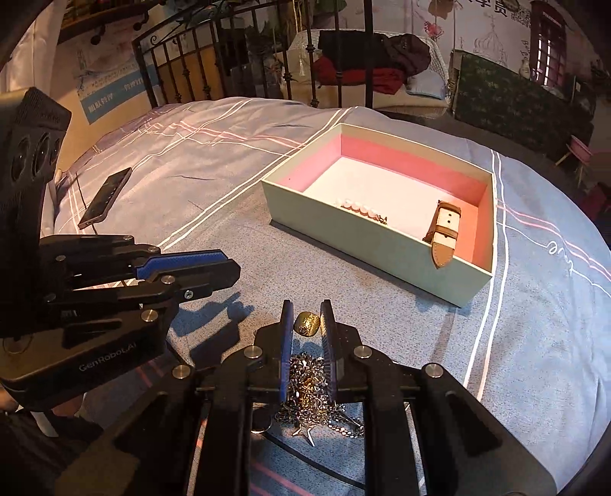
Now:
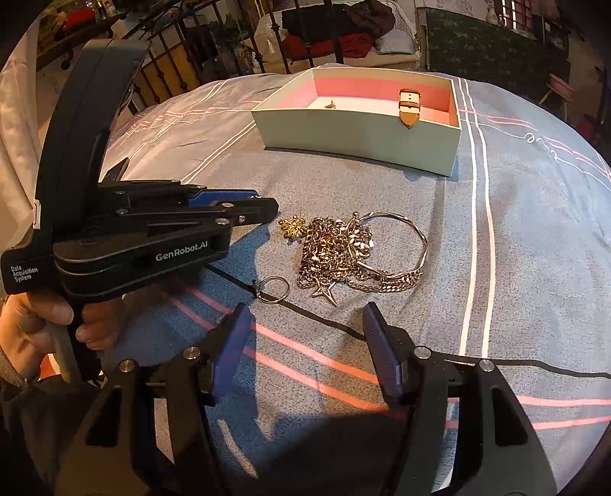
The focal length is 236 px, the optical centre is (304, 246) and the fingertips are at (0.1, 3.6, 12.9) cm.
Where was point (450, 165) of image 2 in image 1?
[467, 300]
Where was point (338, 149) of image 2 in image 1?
[352, 252]
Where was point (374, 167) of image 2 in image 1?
[385, 286]
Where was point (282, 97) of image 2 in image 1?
[301, 159]
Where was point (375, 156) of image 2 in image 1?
[390, 271]
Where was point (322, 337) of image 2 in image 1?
[296, 471]
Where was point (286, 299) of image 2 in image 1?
[268, 431]
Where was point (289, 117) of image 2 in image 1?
[301, 203]
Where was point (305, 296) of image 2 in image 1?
[286, 432]
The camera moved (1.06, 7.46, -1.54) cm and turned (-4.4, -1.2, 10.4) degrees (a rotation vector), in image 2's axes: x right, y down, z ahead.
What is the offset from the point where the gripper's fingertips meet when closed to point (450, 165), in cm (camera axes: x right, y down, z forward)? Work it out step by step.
Match in image 1: (467, 300)
Lens distortion: too large to triangulate
Depth by eye ≈ 16.1 cm
Right of the camera ≈ 12.2 cm
Down from the camera ≈ -6.8 cm
Offset = (right, down, depth) - fingertips = (12.2, -6.8, 16.1) - (0.1, 3.6, 12.9) = (12.1, -10.4, 3.2) cm
Between the fingers? no
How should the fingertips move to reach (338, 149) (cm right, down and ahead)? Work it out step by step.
Match in image 1: (352, 252)
Lens distortion: too large to triangulate
Depth by eye ≈ 20.7 cm
Right of the camera ≈ 3.2 cm
Down from the camera ≈ -9.1 cm
Offset = (right, down, depth) - fingertips = (3.2, -9.1, 20.7) - (0.1, 3.6, 12.9) = (3.1, -12.7, 7.8) cm
Between the fingers? no
